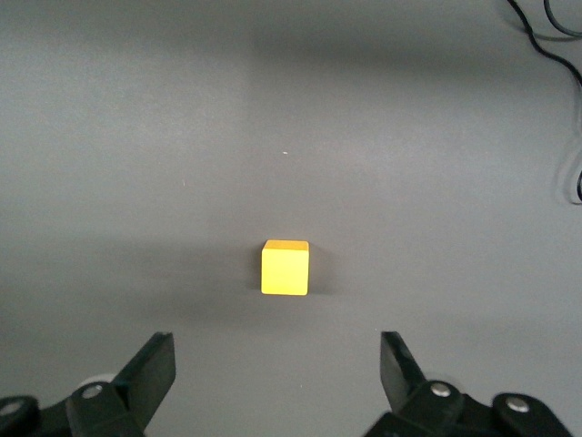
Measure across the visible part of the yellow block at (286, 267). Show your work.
Real size ≈ 5.0 cm
Edges: (261, 267), (309, 268)
Apparent size = √((309 - 261)² + (268 - 267)²) = 48 px
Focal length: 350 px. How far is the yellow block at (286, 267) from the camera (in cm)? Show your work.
Depth = focal length · real size / apparent size = 350 · 5.0 / 48 = 36.5 cm
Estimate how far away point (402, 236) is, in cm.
41.7
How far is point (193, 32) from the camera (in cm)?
38.8
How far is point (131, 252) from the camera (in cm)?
42.7
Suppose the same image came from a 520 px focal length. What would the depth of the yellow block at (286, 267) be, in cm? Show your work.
Depth = focal length · real size / apparent size = 520 · 5.0 / 48 = 54.2 cm
